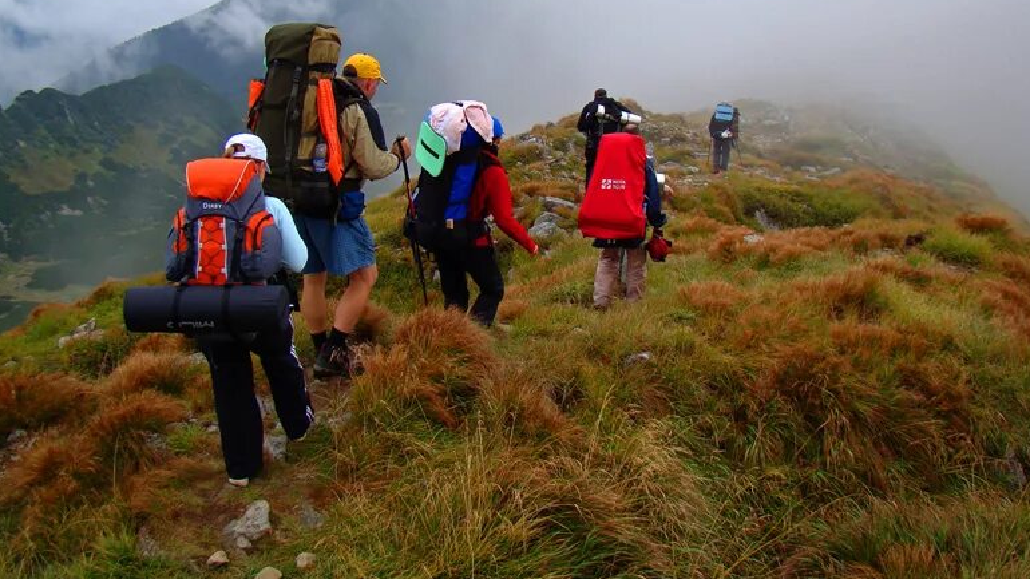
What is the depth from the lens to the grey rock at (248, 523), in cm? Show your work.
Edge pixels: (230, 540), (269, 505)
Actual span across the view ≈ 35.9 cm
Span in the image = √((269 − 230)² + (540 − 505)²) = 52 px
Focal length ≈ 660 px
Distance = focal length × actual span ÷ span in the image = 660 × 35.9 ÷ 52 = 455.7 cm
